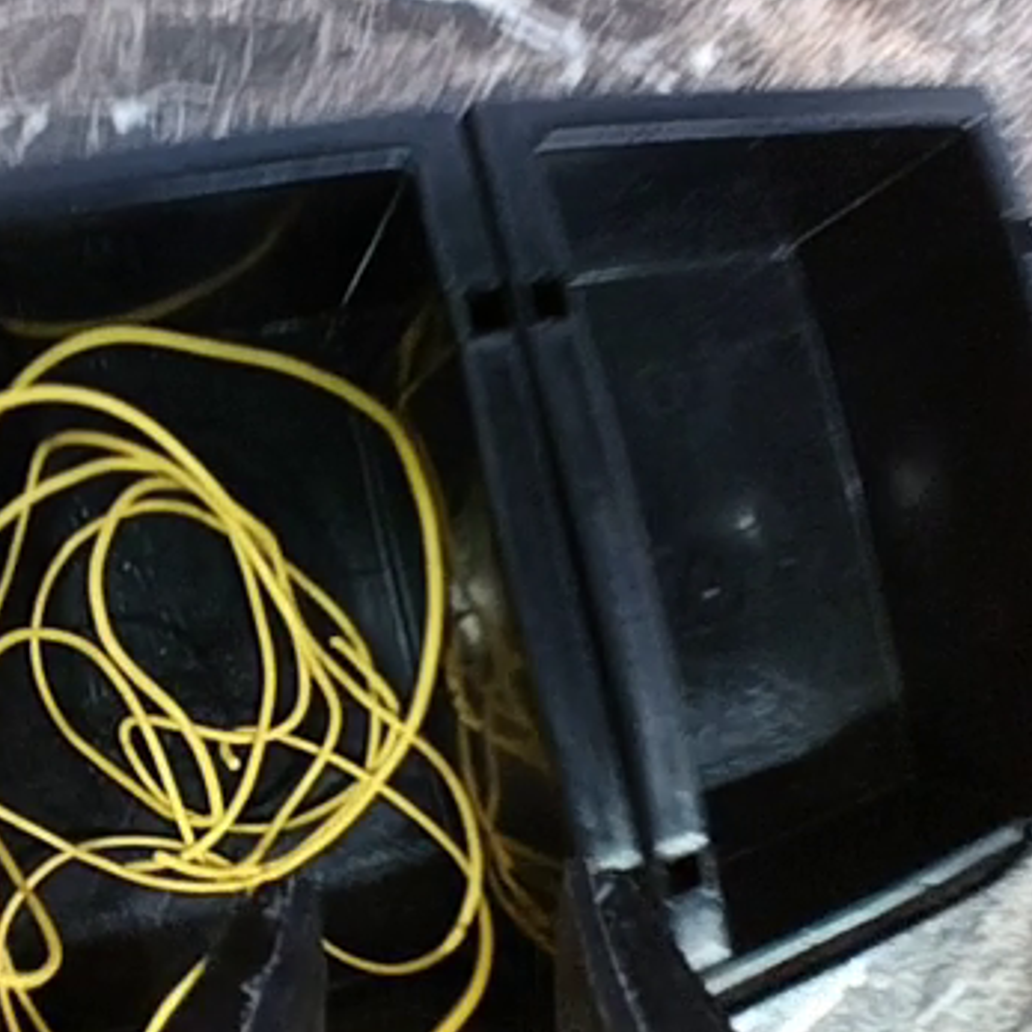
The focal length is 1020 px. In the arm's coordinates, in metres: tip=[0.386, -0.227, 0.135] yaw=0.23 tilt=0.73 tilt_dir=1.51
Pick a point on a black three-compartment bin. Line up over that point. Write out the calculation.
Black three-compartment bin: at (736, 411)
Going straight down, the gripper lands at: (307, 794)
Gap right in the picture ≈ 0.104 m
Gap up in the picture ≈ 0.084 m
Picture right, in the arm's axes = (cos(yaw), sin(yaw)) = (cos(0.23), sin(0.23)) = (0.974, 0.228)
Picture up, in the arm's axes = (-sin(yaw), cos(yaw)) = (-0.228, 0.974)
Move = gap right × picture right + gap up × picture up = 0.104 × (0.974, 0.228) + 0.084 × (-0.228, 0.974) = (0.082, 0.106) m
Goal = tip + move = (0.386, -0.227) + (0.082, 0.106) = (0.468, -0.121) m
Distance to move = √(0.082² + 0.106²) = 0.134 m
Already lined up (within 0.02 m)? 0.134 ≥ 0.02, so no
